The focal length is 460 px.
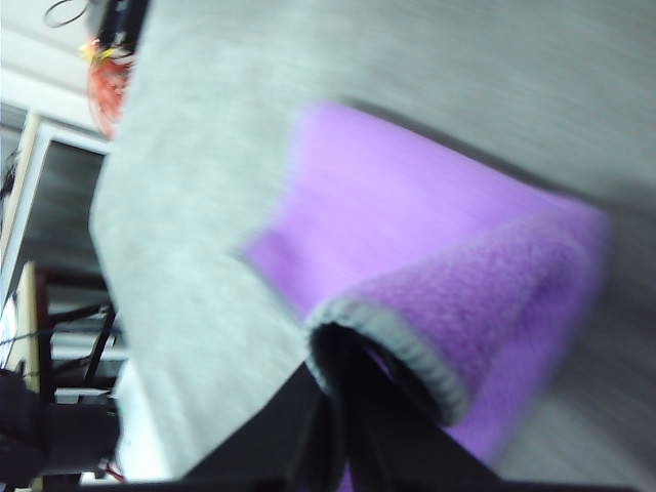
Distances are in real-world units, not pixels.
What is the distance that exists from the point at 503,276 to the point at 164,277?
0.36 meters

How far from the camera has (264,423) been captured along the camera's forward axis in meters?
0.08

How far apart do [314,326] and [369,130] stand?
141 millimetres

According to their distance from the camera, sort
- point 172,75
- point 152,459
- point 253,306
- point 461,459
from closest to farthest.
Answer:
point 461,459 → point 253,306 → point 152,459 → point 172,75

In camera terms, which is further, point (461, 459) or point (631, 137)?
point (631, 137)

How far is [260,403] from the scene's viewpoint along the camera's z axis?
262 millimetres

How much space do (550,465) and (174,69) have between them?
511mm

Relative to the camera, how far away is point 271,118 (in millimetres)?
315

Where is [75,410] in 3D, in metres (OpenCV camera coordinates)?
(-0.239, 0.152, 0.426)

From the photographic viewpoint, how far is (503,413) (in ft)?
0.48

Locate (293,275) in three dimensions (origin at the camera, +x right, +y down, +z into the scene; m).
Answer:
(-0.022, 0.016, 0.237)

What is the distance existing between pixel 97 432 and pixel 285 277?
30.1 centimetres

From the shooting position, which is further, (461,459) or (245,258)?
(245,258)

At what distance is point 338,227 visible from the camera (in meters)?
0.22

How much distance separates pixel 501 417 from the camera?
0.14 meters

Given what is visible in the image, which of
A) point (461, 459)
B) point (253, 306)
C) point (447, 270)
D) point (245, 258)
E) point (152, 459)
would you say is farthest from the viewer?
point (152, 459)

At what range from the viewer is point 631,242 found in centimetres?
13.1

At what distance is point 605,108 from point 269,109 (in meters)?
0.23

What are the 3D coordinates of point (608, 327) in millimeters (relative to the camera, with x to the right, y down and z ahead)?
(77, 23, 132)

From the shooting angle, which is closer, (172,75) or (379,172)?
(379,172)

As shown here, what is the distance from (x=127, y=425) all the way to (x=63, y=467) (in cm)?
6.0

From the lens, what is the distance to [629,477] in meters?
0.12

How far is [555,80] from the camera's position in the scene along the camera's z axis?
158 millimetres
